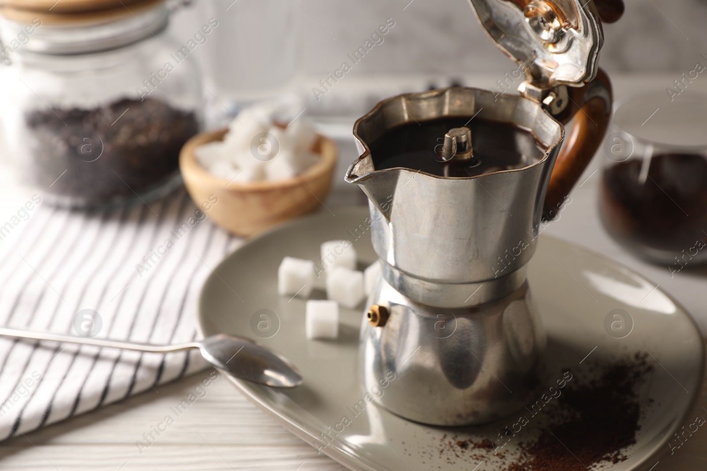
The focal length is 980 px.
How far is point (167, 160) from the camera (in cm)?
60.9
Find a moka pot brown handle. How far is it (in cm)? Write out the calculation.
Position in the image: (579, 137)
Edge pixels: (549, 218), (603, 71)
Apparent size = √((603 - 549)² + (218 - 71)²) = 157 px
Actual size ≈ 6.9 cm
Distance = focal length × actual size / apparent size = 980 × 6.9 / 157 = 43.1 cm
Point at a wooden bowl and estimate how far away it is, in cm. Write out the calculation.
Position in the image: (256, 195)
Edge pixels: (187, 190), (328, 189)
Apparent size = √((328 - 187)² + (190 - 189)²) = 141 px
Actual size ≈ 8.2 cm
Distance = focal length × actual size / apparent size = 980 × 8.2 / 141 = 57.0 cm
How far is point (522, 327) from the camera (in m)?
0.437
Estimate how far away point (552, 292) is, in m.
0.501
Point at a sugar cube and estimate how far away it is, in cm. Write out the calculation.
Position in the image: (345, 286)
Edge pixels: (332, 269), (358, 304)
Apparent size = √((358 - 332)² + (304 - 269)²) = 44 px
Actual size ≈ 2.2 cm
Distance = focal length × actual size / apparent size = 980 × 2.2 / 44 = 49.0 cm
